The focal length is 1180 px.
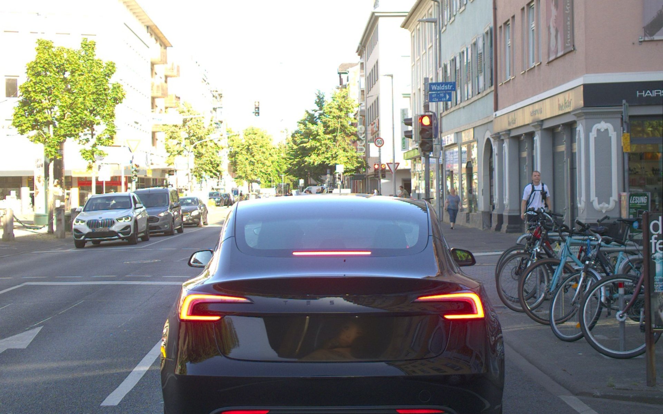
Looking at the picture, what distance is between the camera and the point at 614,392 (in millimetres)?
8565

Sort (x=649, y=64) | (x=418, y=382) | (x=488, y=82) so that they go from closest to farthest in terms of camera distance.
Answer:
(x=418, y=382) → (x=649, y=64) → (x=488, y=82)

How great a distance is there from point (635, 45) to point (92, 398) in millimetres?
20906

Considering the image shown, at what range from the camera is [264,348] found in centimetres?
595

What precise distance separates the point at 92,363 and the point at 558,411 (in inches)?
167

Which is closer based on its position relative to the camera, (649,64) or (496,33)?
(649,64)

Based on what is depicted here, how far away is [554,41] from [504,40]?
7.60m

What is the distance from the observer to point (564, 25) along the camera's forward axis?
3045cm

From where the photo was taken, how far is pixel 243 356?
18.6 feet

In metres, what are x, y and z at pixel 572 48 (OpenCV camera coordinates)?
(6.07, -3.84, 29.56)

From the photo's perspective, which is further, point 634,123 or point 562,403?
point 634,123

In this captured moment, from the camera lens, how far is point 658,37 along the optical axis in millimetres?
26759

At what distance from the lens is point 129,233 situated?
113ft

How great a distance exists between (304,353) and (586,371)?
15.1 feet

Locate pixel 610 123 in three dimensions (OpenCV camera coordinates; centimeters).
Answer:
(643, -180, 2708)

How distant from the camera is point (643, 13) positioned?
88.2 feet

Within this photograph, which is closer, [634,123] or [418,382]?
[418,382]

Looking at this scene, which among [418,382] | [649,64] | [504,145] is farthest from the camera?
[504,145]

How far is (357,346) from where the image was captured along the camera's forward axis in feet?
18.7

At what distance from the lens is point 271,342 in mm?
5736

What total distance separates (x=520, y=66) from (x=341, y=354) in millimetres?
33249

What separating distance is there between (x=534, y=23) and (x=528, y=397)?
91.5ft

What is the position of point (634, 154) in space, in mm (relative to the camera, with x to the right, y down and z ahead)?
(7011, -1100, 27181)
